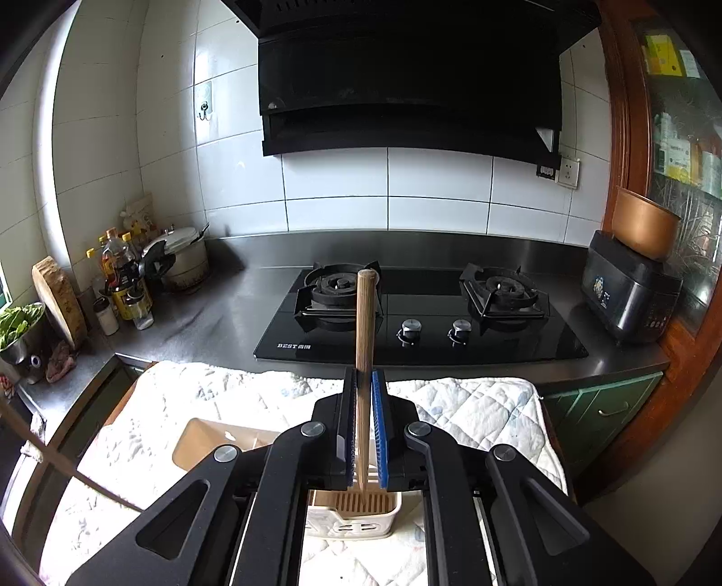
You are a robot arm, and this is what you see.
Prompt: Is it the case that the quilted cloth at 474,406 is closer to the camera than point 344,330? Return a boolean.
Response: True

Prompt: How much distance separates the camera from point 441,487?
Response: Estimated at 0.06 metres.

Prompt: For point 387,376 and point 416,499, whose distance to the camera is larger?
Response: Farther: point 387,376

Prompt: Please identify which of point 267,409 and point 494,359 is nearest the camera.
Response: It looks like point 267,409 is nearer.

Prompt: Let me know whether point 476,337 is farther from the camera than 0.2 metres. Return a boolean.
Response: True

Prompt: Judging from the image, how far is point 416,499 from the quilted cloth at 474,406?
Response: approx 0.18 metres

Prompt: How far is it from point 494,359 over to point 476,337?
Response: Around 0.07 metres, point to point.

